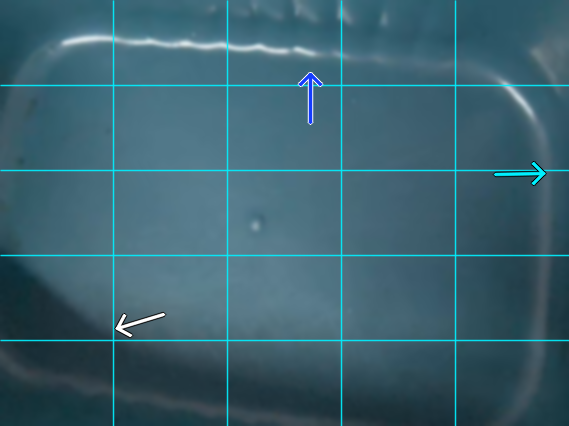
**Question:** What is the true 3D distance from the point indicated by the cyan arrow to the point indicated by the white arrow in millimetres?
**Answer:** 173 mm.

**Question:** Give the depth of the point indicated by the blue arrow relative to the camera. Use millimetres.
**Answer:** 223 mm.

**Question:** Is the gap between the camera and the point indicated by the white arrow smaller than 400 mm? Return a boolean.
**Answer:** True

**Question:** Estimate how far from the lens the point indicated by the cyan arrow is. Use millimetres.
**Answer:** 206 mm.

